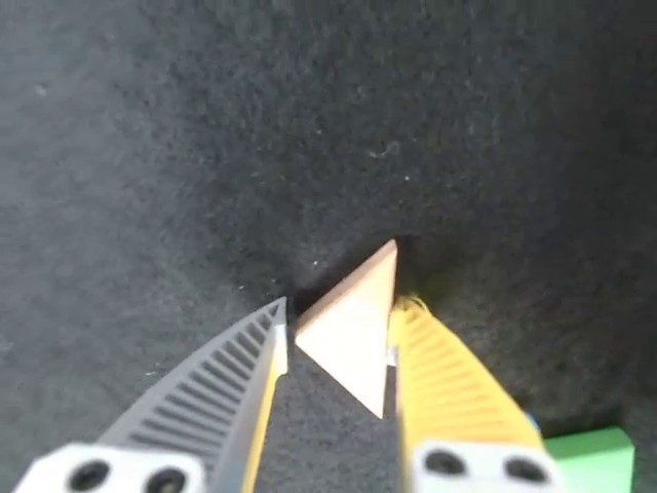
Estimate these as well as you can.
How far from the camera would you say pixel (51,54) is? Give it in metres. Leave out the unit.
0.103
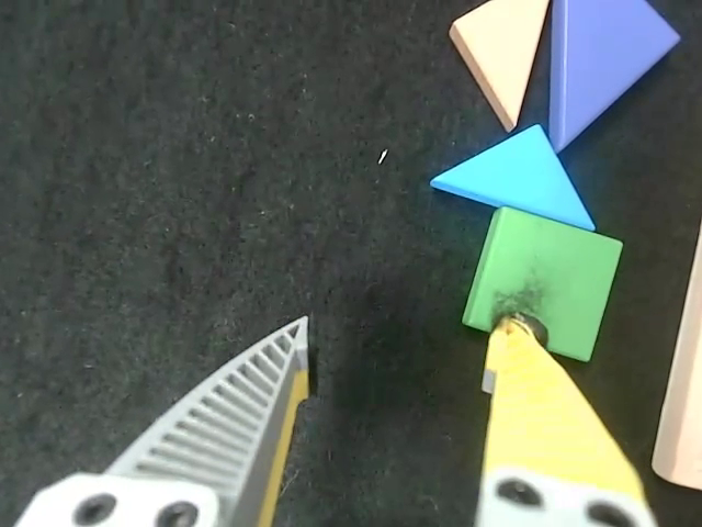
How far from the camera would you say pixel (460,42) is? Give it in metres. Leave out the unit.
0.141
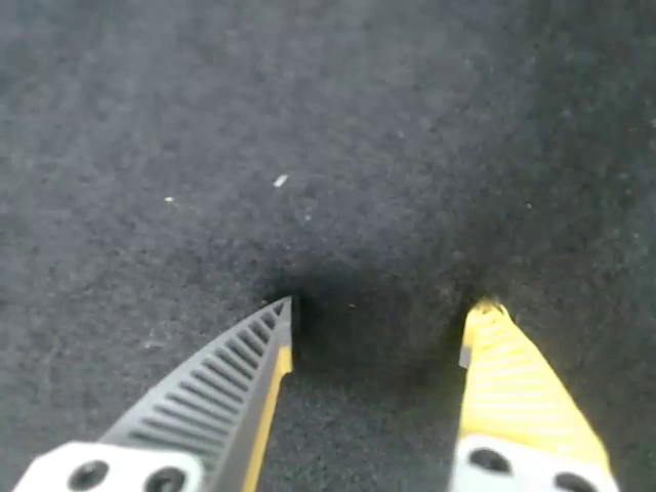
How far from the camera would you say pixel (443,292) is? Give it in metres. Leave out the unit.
0.105
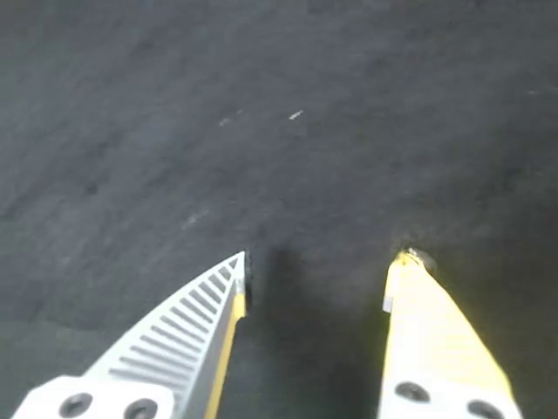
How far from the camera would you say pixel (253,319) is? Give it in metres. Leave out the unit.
0.133
